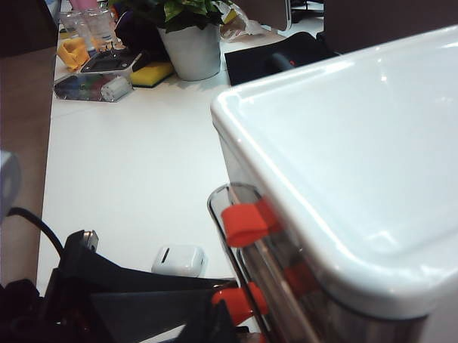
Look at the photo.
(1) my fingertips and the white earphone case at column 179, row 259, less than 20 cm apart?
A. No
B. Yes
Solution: A. No
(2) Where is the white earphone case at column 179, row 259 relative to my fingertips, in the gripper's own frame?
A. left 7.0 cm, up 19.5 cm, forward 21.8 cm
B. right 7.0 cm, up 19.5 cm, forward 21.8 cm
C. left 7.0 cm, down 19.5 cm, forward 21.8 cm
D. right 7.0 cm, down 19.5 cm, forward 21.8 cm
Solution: C. left 7.0 cm, down 19.5 cm, forward 21.8 cm
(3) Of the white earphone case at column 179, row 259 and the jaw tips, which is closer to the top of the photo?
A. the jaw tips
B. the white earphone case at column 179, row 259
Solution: B. the white earphone case at column 179, row 259
